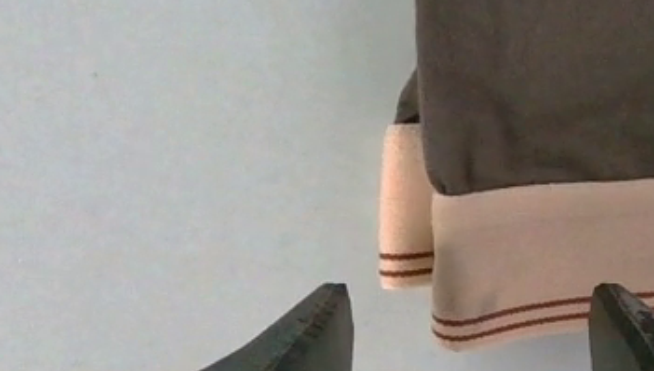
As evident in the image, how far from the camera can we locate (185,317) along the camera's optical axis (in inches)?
6.93

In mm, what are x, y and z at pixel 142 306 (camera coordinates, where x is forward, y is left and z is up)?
(176, 37, -25)

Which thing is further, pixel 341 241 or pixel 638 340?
pixel 341 241

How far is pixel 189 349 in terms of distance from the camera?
177 mm

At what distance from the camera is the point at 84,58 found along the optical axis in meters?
0.170

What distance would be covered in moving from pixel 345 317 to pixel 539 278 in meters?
0.049

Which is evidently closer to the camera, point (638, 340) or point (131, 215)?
point (638, 340)

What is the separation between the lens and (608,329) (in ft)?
0.400

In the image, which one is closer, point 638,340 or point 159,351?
point 638,340

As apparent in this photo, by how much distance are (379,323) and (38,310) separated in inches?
2.74

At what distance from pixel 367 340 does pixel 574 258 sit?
49mm

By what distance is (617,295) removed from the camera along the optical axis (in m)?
0.128

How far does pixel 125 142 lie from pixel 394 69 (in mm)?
56

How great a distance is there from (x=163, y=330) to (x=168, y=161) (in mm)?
36

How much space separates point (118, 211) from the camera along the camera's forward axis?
0.173 meters

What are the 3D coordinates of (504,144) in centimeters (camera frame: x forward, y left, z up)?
(16.2, -3.7, 0.8)

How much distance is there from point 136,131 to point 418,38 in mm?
60

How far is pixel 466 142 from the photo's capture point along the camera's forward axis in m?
0.161

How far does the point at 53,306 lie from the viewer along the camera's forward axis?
0.175 metres

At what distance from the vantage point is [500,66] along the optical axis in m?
0.161

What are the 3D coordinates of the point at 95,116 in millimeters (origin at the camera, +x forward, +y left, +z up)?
(171, 45, 14)
